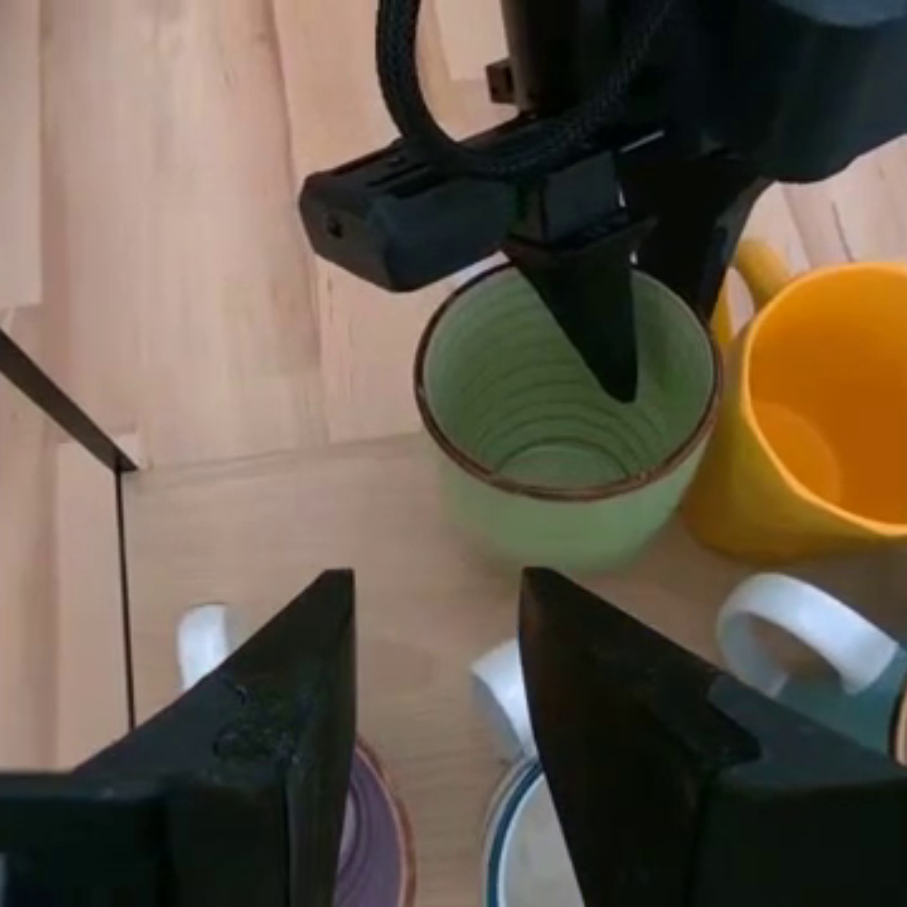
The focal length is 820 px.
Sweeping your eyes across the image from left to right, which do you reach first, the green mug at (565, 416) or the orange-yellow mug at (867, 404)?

the green mug

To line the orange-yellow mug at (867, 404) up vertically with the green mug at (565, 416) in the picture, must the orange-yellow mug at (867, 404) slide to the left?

yes

